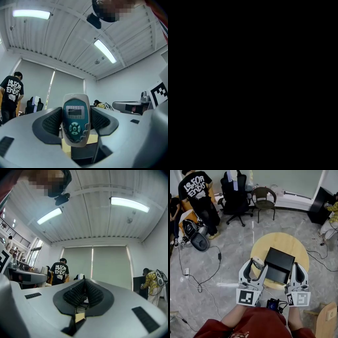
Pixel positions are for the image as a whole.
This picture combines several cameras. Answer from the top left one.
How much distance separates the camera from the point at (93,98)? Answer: 332 cm
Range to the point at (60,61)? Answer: 231 cm
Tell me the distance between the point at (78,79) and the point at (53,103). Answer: 201 cm
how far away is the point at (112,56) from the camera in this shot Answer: 157 cm
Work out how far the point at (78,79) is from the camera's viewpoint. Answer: 316 cm
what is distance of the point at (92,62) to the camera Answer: 232 cm
